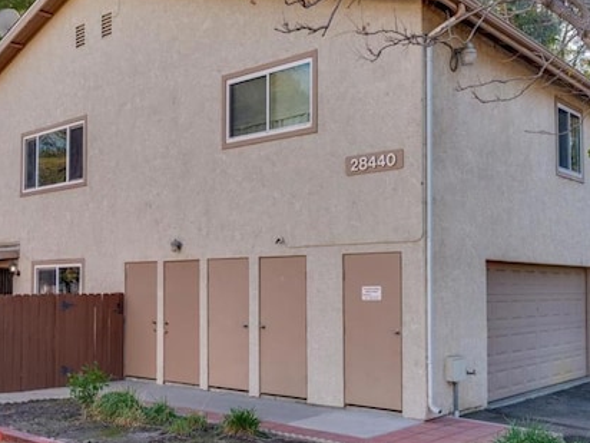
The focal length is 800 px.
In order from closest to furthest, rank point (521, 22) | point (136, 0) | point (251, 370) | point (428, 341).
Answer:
point (428, 341), point (251, 370), point (136, 0), point (521, 22)

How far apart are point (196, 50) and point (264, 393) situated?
5881mm

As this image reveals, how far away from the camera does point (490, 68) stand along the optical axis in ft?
39.7

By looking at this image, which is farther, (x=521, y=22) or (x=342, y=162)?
(x=521, y=22)

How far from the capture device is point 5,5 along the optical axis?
2490 centimetres

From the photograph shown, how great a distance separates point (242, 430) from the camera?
370 inches

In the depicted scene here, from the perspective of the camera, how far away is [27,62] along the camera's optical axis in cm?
1767

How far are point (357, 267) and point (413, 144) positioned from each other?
1881 millimetres

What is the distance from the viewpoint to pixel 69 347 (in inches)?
556

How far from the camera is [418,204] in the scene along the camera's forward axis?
10.4 m

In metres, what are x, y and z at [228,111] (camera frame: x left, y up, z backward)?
(1.10, 1.82, -13.14)

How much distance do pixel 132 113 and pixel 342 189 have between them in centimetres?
543

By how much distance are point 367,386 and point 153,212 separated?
5471 millimetres

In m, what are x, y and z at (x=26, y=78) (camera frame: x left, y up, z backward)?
(5.94, 3.17, -17.72)

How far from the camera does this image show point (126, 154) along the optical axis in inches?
590

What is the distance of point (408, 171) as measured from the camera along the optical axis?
10524 mm

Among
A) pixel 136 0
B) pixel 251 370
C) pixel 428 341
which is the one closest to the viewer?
pixel 428 341

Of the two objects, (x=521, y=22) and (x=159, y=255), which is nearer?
(x=159, y=255)

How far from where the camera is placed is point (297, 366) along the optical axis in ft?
38.4

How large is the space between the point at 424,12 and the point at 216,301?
18.4 ft

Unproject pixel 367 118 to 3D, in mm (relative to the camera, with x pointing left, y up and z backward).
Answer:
(-1004, 1431, -11050)

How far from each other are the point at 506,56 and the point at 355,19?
8.98 feet
